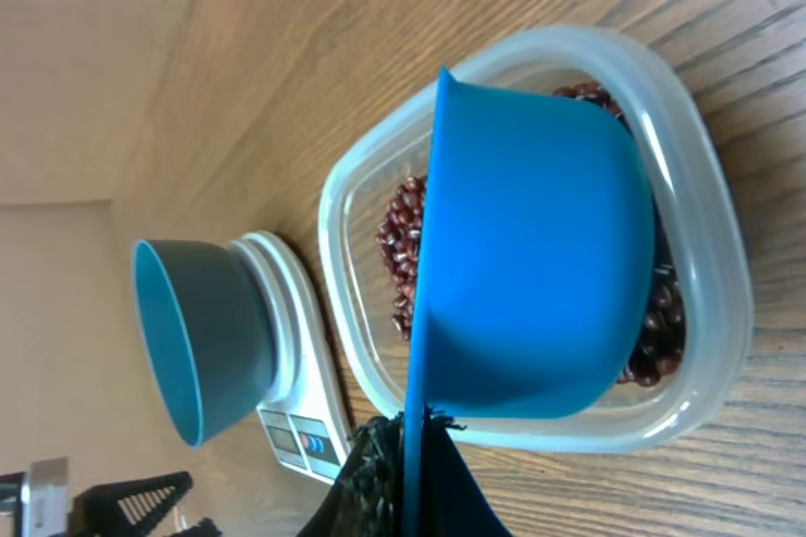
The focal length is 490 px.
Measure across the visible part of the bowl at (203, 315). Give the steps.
True size ≈ 13.9 cm
Opposite edges: (181, 241), (232, 424)
Size in the image = √((232 - 181)² + (424 - 241)²) = 190 px
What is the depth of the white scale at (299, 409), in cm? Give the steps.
True size ≈ 21.6 cm
Opposite edges: (256, 233), (318, 479)
Size in the image = √((318 - 256)² + (479 - 233)²) = 254 px
Distance from the camera = focal length × true size / size in the image = 490 × 21.6 / 254 = 41.7 cm
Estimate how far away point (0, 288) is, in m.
0.95
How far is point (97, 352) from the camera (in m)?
1.03
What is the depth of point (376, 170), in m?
0.20
